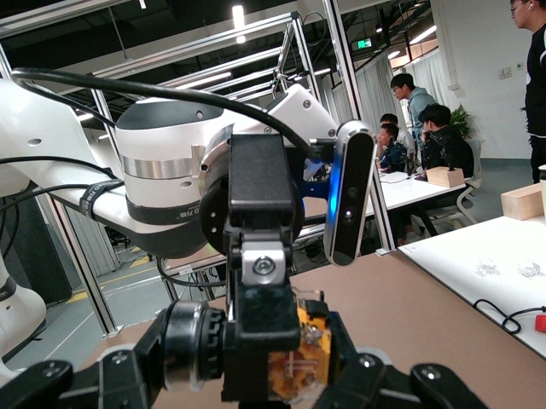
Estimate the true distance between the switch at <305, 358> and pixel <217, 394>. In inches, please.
30.6 inches
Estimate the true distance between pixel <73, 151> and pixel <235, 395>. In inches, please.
15.0 inches
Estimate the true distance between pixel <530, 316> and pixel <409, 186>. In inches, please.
64.8 inches
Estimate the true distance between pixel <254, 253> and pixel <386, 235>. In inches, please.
48.7 inches
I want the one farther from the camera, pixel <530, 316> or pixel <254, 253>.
pixel <530, 316>
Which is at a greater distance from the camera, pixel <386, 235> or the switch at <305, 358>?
pixel <386, 235>
